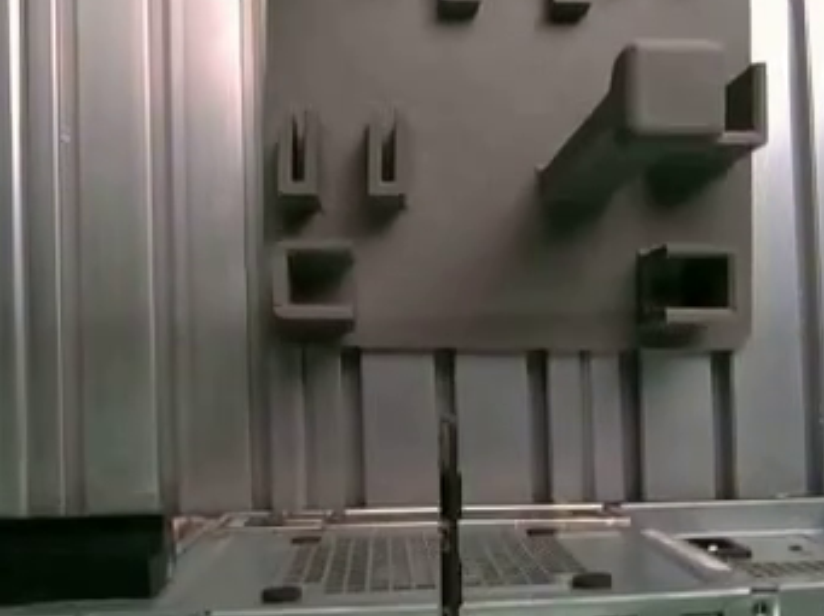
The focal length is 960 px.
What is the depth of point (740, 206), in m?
0.41
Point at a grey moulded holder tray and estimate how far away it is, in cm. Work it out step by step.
Location: (513, 80)
Edge pixels: (267, 89), (764, 89)
Apparent size = 764 − 267 = 497 px
Real size ≈ 20.1 cm
Distance from the camera = focal length × real size / apparent size = 960 × 20.1 / 497 = 38.8 cm
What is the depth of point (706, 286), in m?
0.39
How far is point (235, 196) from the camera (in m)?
0.41
